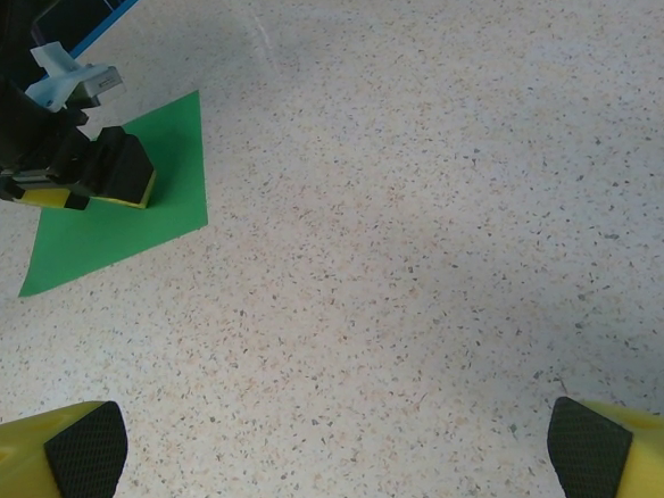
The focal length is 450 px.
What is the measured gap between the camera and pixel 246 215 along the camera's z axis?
0.368 meters

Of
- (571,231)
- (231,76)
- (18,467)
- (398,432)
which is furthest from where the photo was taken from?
(231,76)

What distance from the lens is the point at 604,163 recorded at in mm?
287

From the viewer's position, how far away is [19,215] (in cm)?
47.9

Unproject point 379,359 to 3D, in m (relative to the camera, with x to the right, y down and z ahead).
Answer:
(0.029, 0.068, 0.269)

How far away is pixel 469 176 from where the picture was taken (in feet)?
1.036

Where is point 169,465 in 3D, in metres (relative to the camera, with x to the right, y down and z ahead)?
(-0.103, 0.138, 0.278)

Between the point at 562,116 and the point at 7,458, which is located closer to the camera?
the point at 7,458

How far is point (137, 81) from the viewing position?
21.44 inches

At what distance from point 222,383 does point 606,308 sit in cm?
23.8

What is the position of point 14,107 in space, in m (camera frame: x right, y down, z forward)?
(-0.229, -0.102, 0.319)

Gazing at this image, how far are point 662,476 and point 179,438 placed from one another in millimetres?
282

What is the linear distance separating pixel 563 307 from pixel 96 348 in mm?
335

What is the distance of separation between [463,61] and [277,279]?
0.785 ft

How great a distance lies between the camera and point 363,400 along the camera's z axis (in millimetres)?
260

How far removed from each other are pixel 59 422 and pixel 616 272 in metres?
0.273

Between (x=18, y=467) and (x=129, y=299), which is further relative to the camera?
(x=129, y=299)

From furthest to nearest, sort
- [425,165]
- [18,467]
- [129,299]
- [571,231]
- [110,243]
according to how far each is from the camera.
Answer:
[110,243] > [129,299] > [425,165] > [571,231] > [18,467]

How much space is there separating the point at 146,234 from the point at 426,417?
0.287 m

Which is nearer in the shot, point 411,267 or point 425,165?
point 411,267

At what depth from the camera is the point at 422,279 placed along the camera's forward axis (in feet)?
0.945

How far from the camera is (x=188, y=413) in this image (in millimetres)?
293

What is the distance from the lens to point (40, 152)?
33.3 cm
